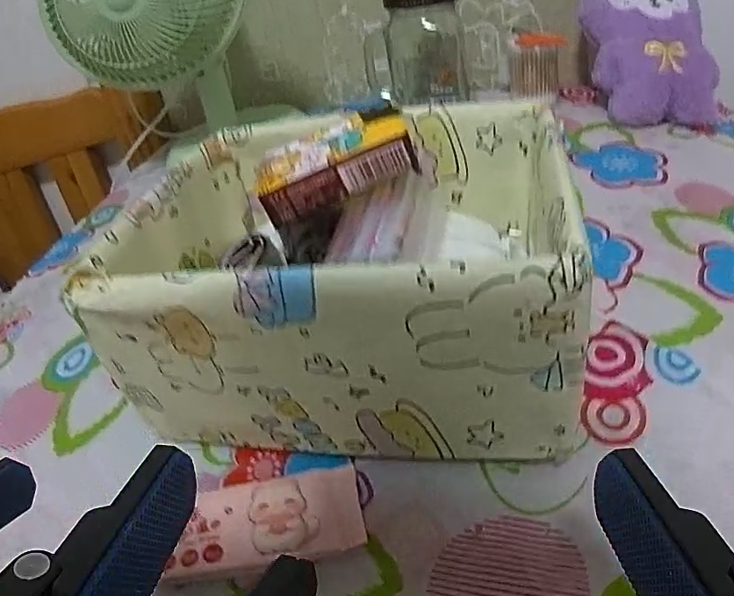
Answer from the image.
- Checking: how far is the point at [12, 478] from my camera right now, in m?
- 0.140 metres
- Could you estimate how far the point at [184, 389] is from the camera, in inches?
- 8.2 inches
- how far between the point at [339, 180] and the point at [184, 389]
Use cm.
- 10.9 centimetres
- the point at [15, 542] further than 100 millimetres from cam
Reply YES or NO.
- YES
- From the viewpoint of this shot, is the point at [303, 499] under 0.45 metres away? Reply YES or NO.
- YES
